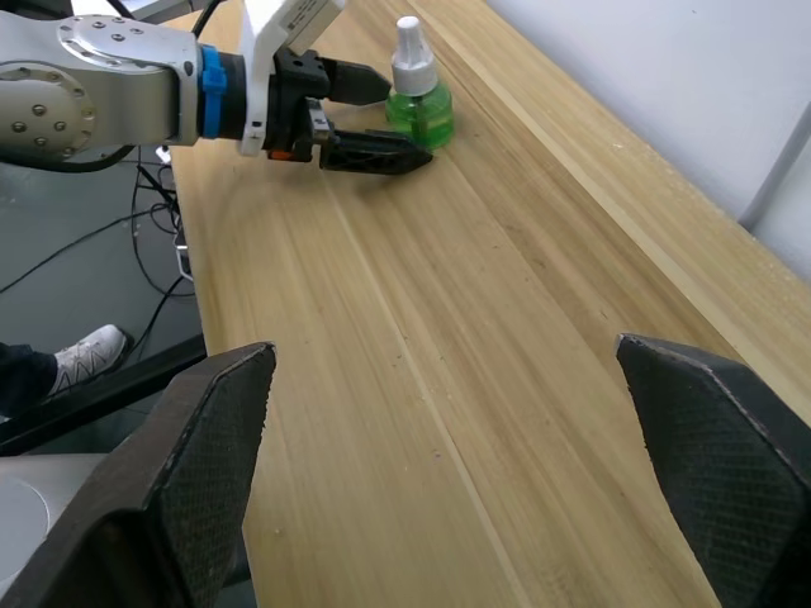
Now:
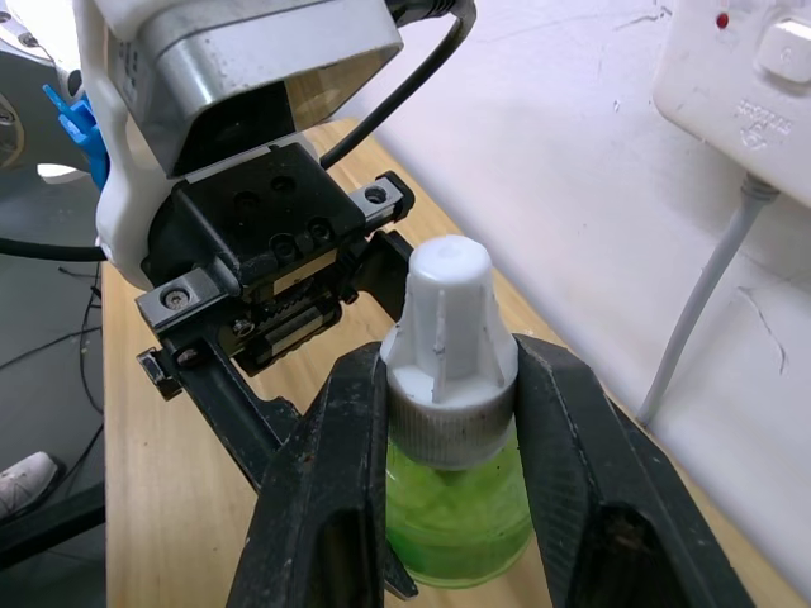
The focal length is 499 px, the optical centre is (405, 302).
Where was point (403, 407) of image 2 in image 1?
on the gripper
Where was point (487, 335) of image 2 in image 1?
moved
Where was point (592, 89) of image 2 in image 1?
out of view
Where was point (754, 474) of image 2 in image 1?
out of view
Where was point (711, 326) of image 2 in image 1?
out of view
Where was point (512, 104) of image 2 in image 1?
out of view
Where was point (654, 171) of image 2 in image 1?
out of view
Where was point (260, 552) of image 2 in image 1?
on the gripper
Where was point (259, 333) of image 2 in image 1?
moved
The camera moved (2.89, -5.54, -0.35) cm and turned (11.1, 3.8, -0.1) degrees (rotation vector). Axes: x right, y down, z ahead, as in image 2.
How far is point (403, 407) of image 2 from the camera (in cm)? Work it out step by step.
In image 1: it moves with the camera, so can't triangulate
Depth by eye ≈ 8.5 cm
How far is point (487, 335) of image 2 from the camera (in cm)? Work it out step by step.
In image 1: it moved, so can't triangulate
Depth by eye ≈ 8.1 cm
